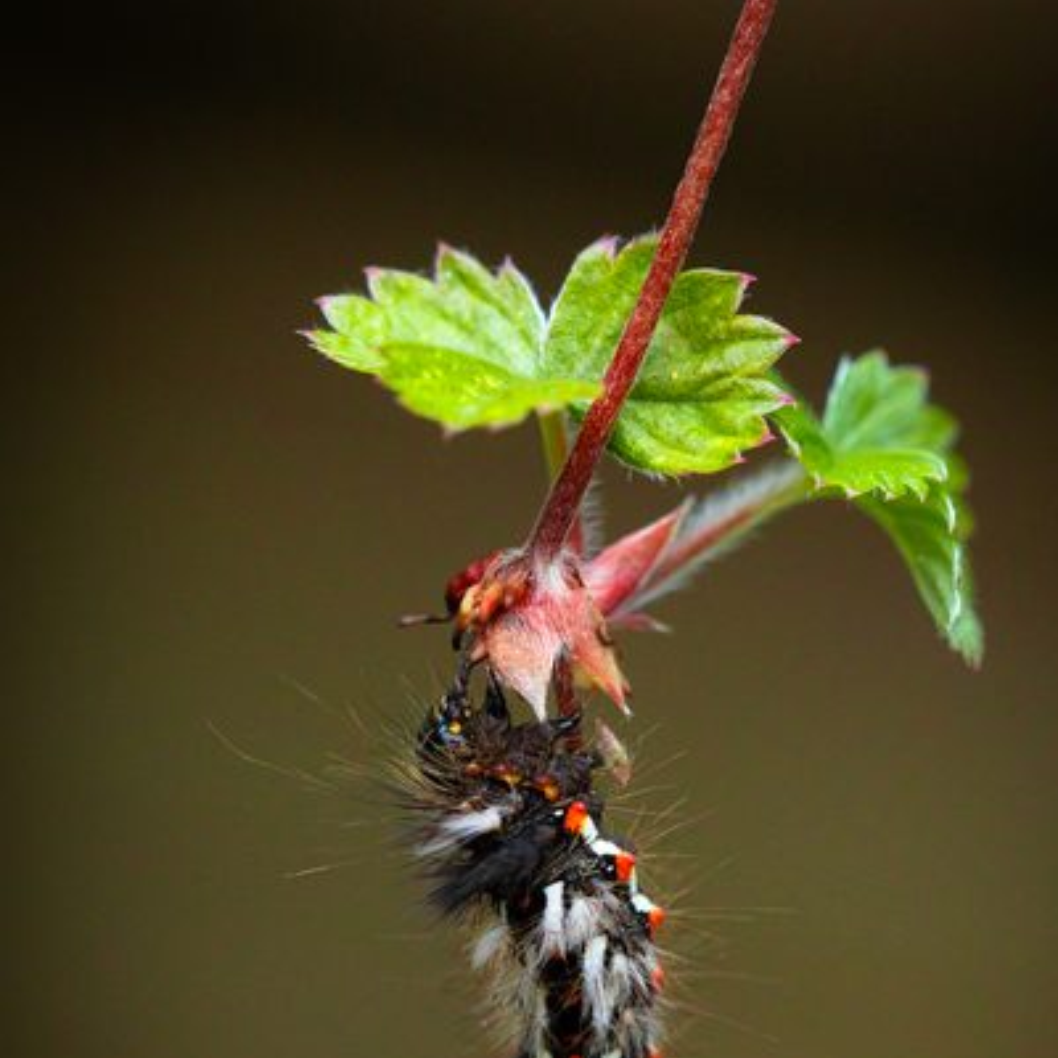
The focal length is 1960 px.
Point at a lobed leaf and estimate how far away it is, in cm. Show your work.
Position in the image: (569, 350)
Endpoints: (326, 318), (781, 392)
Apparent span = √((781 − 326)² + (392 − 318)²) = 461 px
Physical span ≈ 1.8 cm
Distance from the camera = focal length × physical span ÷ apparent span = 1960 × 1.8 ÷ 461 = 7.7 cm
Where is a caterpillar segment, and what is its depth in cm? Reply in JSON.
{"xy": [551, 990], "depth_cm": 9.6}
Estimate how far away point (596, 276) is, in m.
0.075
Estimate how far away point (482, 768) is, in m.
0.092
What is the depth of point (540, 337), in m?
0.078
